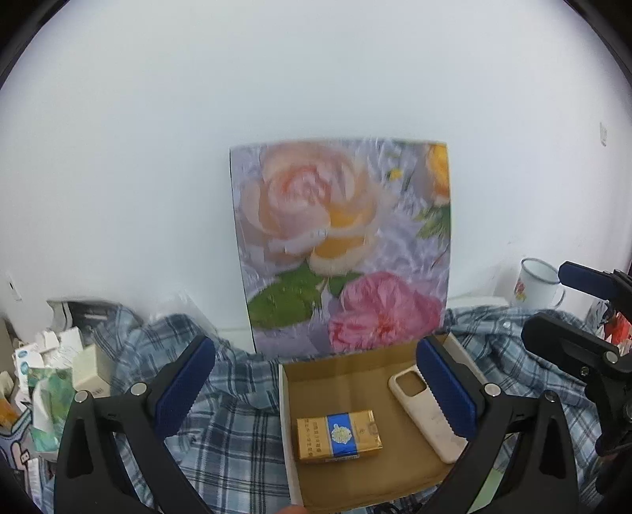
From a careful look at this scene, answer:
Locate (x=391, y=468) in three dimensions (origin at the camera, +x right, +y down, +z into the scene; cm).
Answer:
(7.9, 21.1, 18.0)

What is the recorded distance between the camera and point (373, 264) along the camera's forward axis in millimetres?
314

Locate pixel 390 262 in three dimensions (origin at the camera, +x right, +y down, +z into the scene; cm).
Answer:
(10.0, -0.5, 31.5)

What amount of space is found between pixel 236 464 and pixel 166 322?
8.42 inches

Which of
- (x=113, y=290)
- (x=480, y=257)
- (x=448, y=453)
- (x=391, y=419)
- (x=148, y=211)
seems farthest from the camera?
(x=480, y=257)

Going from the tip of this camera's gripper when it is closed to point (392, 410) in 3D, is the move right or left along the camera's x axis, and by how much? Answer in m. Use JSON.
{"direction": "right", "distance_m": 0.092}

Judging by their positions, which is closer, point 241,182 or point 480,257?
point 241,182

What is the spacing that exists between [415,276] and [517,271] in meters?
0.38

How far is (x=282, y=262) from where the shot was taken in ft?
1.01

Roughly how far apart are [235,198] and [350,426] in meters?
0.30

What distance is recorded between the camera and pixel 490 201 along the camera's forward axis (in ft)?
1.16

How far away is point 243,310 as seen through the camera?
1.257ft

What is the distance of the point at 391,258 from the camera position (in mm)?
314

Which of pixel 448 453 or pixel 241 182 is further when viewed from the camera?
pixel 241 182

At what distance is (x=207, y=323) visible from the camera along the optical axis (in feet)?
1.26

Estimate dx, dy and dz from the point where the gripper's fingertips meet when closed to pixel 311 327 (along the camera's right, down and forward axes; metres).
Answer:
(-0.006, 0.050, 0.201)

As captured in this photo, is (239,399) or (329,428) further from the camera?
(239,399)

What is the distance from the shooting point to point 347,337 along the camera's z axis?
0.34 meters

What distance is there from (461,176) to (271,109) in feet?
1.01

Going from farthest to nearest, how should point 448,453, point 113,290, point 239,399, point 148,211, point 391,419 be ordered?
1. point 113,290
2. point 148,211
3. point 239,399
4. point 391,419
5. point 448,453

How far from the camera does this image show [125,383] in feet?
0.65

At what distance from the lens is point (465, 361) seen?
0.26 meters

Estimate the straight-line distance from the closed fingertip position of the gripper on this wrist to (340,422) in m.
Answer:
0.16

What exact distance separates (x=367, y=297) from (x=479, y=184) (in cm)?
28.4

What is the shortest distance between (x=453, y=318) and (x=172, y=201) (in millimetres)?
473

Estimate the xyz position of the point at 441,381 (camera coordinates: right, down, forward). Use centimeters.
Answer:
(5.0, 4.5, 7.9)

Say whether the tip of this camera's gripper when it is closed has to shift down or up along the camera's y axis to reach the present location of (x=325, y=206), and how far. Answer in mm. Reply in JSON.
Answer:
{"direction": "up", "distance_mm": 108}
